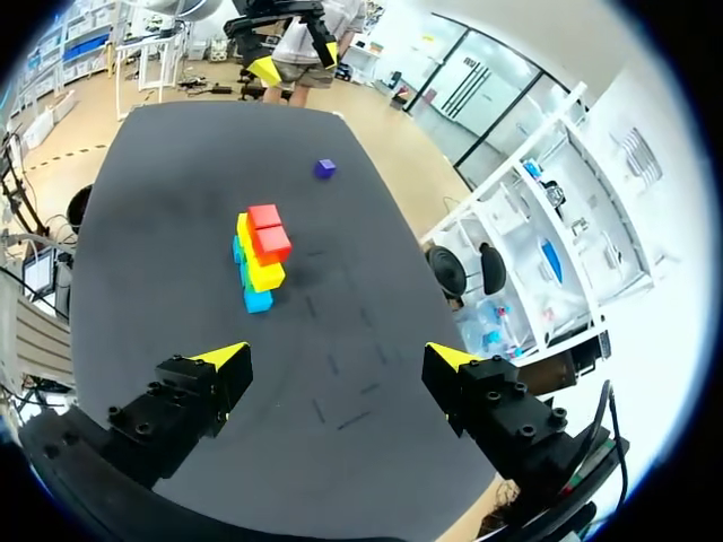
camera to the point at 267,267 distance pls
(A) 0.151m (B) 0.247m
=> (B) 0.247m
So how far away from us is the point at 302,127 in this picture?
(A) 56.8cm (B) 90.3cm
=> (A) 56.8cm
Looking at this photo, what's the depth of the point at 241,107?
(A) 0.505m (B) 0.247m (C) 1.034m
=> (A) 0.505m
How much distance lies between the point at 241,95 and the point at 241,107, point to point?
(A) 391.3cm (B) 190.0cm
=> (B) 190.0cm
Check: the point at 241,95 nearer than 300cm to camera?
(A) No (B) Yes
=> (B) Yes
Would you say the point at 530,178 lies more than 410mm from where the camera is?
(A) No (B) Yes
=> (B) Yes
